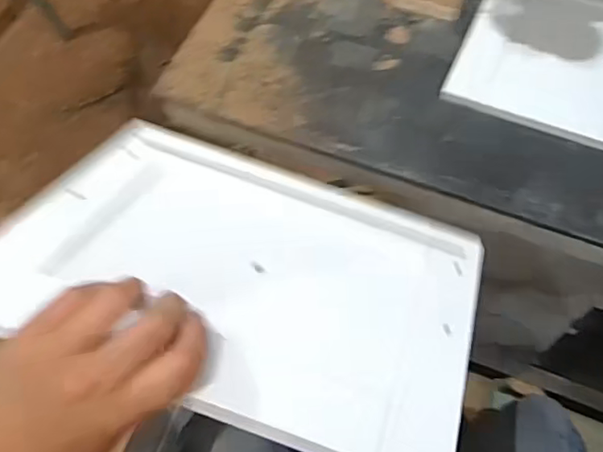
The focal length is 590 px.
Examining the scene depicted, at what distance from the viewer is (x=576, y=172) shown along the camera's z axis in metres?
0.542

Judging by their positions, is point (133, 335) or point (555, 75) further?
point (555, 75)

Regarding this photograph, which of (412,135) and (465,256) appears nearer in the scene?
(465,256)

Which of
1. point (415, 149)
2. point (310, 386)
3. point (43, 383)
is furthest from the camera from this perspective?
point (415, 149)

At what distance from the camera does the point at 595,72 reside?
1.906ft

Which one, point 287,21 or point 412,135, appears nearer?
point 412,135

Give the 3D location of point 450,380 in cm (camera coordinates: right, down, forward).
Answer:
(8.7, 9.0, 33.5)

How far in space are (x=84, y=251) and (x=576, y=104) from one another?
0.468 metres

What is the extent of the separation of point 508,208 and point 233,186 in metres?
0.253

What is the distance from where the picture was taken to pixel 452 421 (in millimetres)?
315

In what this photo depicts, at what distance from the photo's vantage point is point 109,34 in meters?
1.681

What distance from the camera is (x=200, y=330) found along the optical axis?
321mm

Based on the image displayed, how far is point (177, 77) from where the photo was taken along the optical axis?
0.648 m

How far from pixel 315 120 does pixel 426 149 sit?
0.114m

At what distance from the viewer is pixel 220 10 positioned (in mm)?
672

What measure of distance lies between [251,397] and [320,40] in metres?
0.434

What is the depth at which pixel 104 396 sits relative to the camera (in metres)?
0.283

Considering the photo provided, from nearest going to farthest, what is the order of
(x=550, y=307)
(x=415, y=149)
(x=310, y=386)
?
(x=310, y=386) → (x=415, y=149) → (x=550, y=307)

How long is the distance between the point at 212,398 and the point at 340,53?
1.408 ft

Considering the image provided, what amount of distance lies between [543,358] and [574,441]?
34.8cm

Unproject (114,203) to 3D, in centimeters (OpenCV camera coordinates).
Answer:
(-12.4, -1.5, 40.7)

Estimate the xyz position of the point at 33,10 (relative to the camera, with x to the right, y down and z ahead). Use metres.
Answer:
(-0.702, -0.568, 1.645)

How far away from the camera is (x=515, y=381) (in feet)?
3.539
